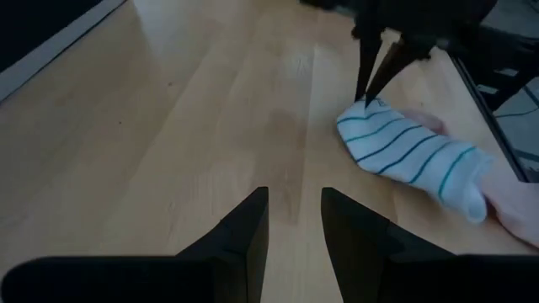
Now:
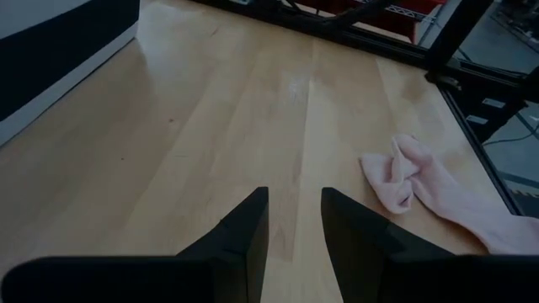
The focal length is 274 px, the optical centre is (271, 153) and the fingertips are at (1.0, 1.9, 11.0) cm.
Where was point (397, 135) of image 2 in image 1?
[406, 103]
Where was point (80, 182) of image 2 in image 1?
[77, 146]
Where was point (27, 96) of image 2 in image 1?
[19, 52]
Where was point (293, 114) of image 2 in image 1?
[297, 81]
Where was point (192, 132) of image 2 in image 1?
[192, 98]
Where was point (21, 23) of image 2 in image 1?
out of view
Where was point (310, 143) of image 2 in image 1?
[315, 112]
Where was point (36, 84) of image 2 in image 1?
[28, 39]
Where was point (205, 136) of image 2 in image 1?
[206, 102]
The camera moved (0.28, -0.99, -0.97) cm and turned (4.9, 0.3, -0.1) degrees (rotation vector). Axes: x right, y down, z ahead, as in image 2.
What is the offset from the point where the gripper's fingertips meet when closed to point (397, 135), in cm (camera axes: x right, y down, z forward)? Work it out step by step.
Match in image 1: (406, 103)
Lens distortion: small
With the camera's turn undone = (406, 103) rotated by (-4.9, -0.3, 0.1) degrees = (403, 127)
Disparity in y = 127 - 135 = -8 px, too small to triangulate
Depth by eye: about 33.2 cm
Right of the camera = (x - centre x) * depth / focal length = (397 - 271) * 33.2 / 274 = 15.3 cm
Down from the camera = (y - centre y) * depth / focal length = (135 - 153) * 33.2 / 274 = -2.2 cm
From the fingertips = (right, down, depth) - fingertips = (15.3, -2.2, 33.2) - (1.0, 1.9, 11.0) = (14.3, -4.1, 22.2) cm
Would the fingertips close on that exact spot? no
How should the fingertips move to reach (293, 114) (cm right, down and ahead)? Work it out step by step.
Match in image 1: (297, 81)
Lens distortion: small
With the camera's turn undone = (297, 81) rotated by (-4.9, -0.3, 0.1) degrees = (295, 106)
Disparity in y = 106 - 114 = -8 px, too small to triangulate
Depth by eye: about 34.3 cm
Right of the camera = (x - centre x) * depth / focal length = (293 - 271) * 34.3 / 274 = 2.8 cm
Down from the camera = (y - centre y) * depth / focal length = (114 - 153) * 34.3 / 274 = -4.9 cm
From the fingertips = (right, down, depth) - fingertips = (2.8, -4.9, 34.3) - (1.0, 1.9, 11.0) = (1.8, -6.8, 23.3) cm
Would the fingertips close on that exact spot? no
